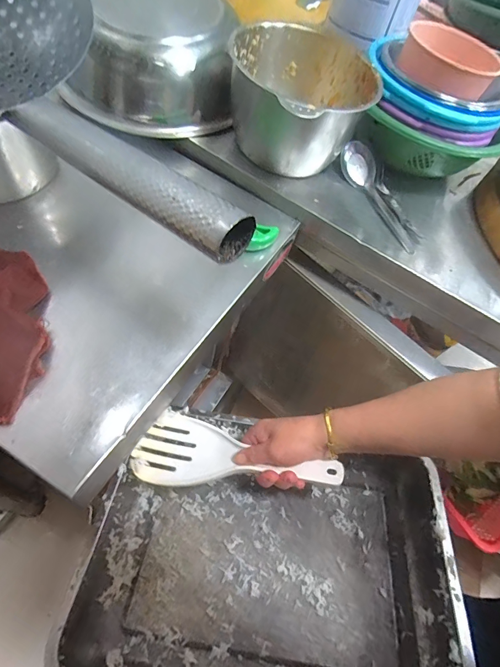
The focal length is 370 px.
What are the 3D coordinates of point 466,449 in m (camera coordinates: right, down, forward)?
(0.196, 0.105, 0.334)

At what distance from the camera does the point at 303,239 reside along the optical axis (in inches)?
19.14

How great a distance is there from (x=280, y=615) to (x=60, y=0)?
0.68 m

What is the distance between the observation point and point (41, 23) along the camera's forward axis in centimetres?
37.5

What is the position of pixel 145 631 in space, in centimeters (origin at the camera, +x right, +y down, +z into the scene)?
(-10.8, 30.7, 38.0)

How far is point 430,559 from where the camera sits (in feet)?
1.42

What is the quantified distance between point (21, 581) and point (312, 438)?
0.78 meters

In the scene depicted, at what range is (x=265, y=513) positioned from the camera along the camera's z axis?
0.47m

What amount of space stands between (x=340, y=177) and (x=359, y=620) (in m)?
0.53

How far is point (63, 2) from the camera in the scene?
371 mm

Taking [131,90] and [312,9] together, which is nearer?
[131,90]

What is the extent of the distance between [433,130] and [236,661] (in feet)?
2.06

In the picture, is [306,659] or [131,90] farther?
[131,90]

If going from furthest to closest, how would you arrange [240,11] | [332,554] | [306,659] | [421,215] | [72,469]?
[240,11] > [421,215] > [332,554] > [306,659] > [72,469]

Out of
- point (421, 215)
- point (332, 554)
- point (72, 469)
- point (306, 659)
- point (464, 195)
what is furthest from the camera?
point (464, 195)

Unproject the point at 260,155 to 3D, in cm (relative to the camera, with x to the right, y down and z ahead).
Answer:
(1.3, -22.0, 45.5)

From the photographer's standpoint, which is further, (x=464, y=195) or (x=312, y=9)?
(x=312, y=9)

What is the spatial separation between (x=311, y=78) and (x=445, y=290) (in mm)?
335

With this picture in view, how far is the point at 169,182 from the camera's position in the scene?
0.24 metres

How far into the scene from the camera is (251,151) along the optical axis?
1.507ft

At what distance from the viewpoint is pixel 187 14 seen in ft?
1.52

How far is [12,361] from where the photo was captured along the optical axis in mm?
288

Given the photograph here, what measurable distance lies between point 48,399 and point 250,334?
0.46 m
